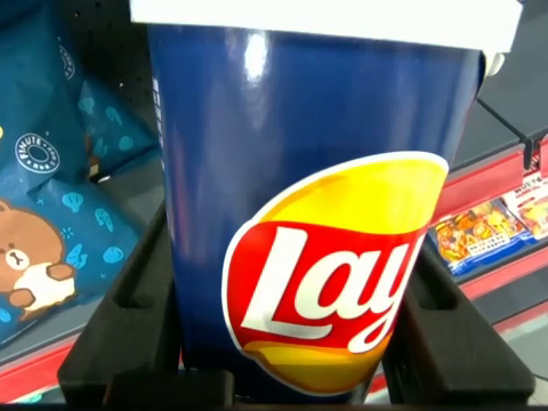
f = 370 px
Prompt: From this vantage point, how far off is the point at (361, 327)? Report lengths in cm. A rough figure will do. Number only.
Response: 7

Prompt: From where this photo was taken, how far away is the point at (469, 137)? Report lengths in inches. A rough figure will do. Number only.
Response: 14

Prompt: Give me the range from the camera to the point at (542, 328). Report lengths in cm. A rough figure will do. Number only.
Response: 118

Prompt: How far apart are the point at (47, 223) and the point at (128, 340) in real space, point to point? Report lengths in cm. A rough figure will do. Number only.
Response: 25

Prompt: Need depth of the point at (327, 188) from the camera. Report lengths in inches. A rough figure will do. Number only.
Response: 2

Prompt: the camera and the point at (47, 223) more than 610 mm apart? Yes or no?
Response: No.

